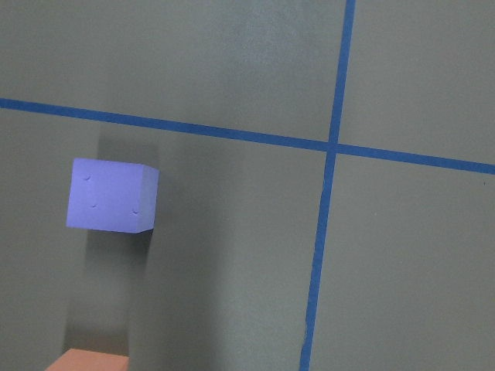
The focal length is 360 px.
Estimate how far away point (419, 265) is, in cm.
37.6
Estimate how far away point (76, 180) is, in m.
0.308
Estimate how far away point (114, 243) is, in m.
0.368
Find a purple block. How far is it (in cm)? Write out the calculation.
Location: (112, 197)
Opposite edges: (70, 192), (155, 200)
Span in the image = √((155 − 70)² + (200 − 192)²) = 85 px
True span ≈ 7.8 cm
Distance from the camera = focal length × true span / span in the image = 360 × 7.8 / 85 = 33.0 cm
